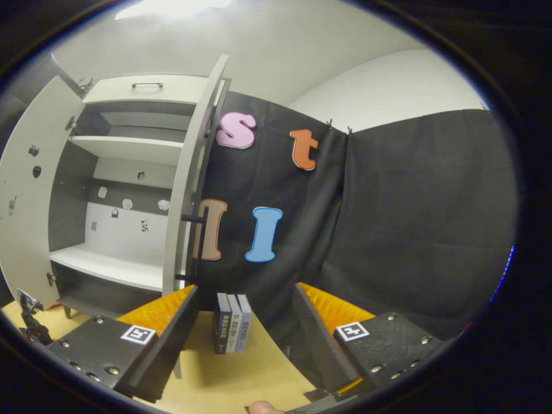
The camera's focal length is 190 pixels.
(1) Give me the depth of the point at (328, 277). Answer in a sentence.
Solution: The estimated depth of the point at (328, 277) from the camera is 37.4 inches.
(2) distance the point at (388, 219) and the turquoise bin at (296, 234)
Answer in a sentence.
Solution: I can't see the turquoise bin here.
(3) I want to know how far the point at (380, 222) is from the camera. Answer in a sentence.
Solution: The distance from the camera to the point at (380, 222) is 30.2 inches.
(4) How far is the point at (329, 194) located from the black cloth wall at (393, 230)? Answer in a sentence.
Solution: The black cloth wall at (393, 230) lies at a distance from the point at (329, 194) of about 16.2 inches.
